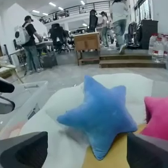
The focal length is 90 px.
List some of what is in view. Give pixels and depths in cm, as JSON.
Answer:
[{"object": "blue pillow", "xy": [99, 111], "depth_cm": 32.5}]

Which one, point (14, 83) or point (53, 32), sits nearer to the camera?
point (14, 83)

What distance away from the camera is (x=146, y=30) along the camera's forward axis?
7.301 ft

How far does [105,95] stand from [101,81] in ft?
0.85

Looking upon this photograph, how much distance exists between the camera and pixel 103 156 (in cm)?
29.9

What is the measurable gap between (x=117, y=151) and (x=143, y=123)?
21.7 cm

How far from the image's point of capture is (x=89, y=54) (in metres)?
2.63

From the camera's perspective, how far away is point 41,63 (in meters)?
2.90

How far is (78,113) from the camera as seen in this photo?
0.34m

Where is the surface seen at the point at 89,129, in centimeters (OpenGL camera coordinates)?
(2.3, -17.7, -32.6)

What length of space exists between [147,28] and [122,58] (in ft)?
4.59

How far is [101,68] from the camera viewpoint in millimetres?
2002

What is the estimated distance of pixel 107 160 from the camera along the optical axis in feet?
0.94

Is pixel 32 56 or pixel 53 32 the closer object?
pixel 32 56

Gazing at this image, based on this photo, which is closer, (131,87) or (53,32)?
(131,87)

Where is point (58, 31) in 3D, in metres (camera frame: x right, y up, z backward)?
(-1.002, 2.104, -3.306)

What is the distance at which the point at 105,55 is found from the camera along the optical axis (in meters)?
2.34

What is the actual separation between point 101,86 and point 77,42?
2106 millimetres
